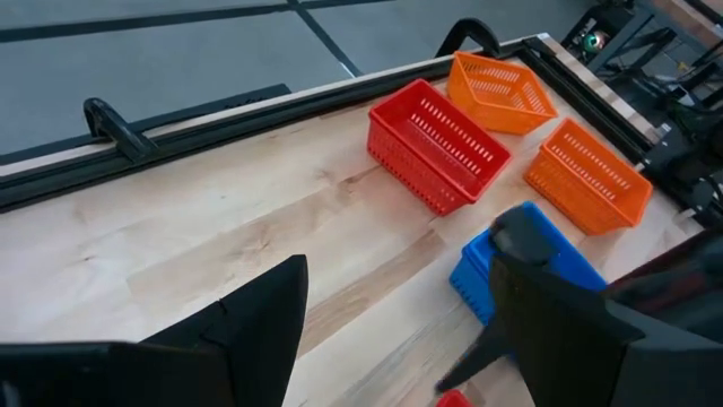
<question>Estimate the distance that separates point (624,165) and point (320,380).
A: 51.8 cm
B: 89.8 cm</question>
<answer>A</answer>
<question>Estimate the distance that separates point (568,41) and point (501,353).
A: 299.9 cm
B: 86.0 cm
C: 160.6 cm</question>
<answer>A</answer>
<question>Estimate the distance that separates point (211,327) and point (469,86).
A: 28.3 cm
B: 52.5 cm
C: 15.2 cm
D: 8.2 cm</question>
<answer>B</answer>
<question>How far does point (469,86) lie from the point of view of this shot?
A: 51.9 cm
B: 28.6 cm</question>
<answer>A</answer>
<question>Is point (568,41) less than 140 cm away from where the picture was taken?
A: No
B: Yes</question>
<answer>A</answer>
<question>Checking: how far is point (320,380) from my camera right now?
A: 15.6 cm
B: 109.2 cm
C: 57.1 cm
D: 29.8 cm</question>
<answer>D</answer>
